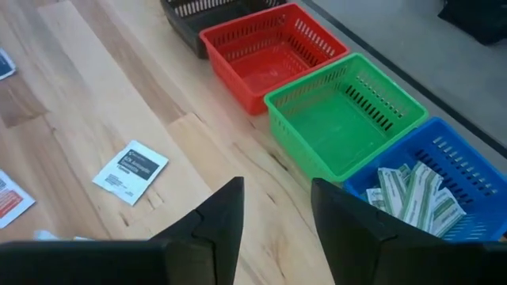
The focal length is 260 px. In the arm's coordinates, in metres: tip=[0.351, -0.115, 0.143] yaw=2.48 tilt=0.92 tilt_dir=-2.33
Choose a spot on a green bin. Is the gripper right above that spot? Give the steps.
Green bin: at (344, 112)
Spot straight below the gripper: (244, 250)
Gap right in the image ≈ 0.127 m
Gap up in the image ≈ 0.172 m
Image right, in the arm's axes = (cos(yaw), sin(yaw)) = (cos(2.48), sin(2.48)) = (-0.789, 0.614)
Image up, in the arm's axes = (-sin(yaw), cos(yaw)) = (-0.614, -0.789)
Move = gap right × image right + gap up × image up = 0.127 × (-0.789, 0.614) + 0.172 × (-0.614, -0.789) = (-0.206, -0.058) m
New position = tip + move = (0.351, -0.115) + (-0.206, -0.058) = (0.145, -0.173) m
Distance to move = √((-0.206)² + (-0.058)²) = 0.214 m
Lined up (within 0.02 m)? 0.214 ≥ 0.02, so no
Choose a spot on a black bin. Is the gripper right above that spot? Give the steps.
Black bin: at (194, 15)
Spot straight below the gripper: (244, 250)
Gap right in the image ≈ -0.086 m
Gap up in the image ≈ 0.326 m
Image right, in the arm's axes = (cos(yaw), sin(yaw)) = (cos(2.48), sin(2.48)) = (-0.789, 0.614)
Image up, in the arm's axes = (-sin(yaw), cos(yaw)) = (-0.614, -0.789)
Move = gap right × image right + gap up × image up = -0.086 × (-0.789, 0.614) + 0.326 × (-0.614, -0.789) = (-0.132, -0.310) m
New position = tip + move = (0.351, -0.115) + (-0.132, -0.310) = (0.219, -0.425) m
Distance to move = √((-0.132)² + (-0.310)²) = 0.337 m
Lined up (within 0.02 m)? 0.337 ≥ 0.02, so no
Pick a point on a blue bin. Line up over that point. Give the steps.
Blue bin: at (432, 145)
Spot straight below the gripper: (244, 250)
Gap right in the image ≈ 0.211 m
Gap up in the image ≈ 0.112 m
Image right, in the arm's axes = (cos(yaw), sin(yaw)) = (cos(2.48), sin(2.48)) = (-0.789, 0.614)
Image up, in the arm's axes = (-sin(yaw), cos(yaw)) = (-0.614, -0.789)
Move = gap right × image right + gap up × image up = 0.211 × (-0.789, 0.614) + 0.112 × (-0.614, -0.789) = (-0.235, 0.041) m
New position = tip + move = (0.351, -0.115) + (-0.235, 0.041) = (0.116, -0.074) m
Distance to move = √((-0.235)² + 0.041²) = 0.239 m
Lined up already (within 0.02 m)? 0.239 ≥ 0.02, so no
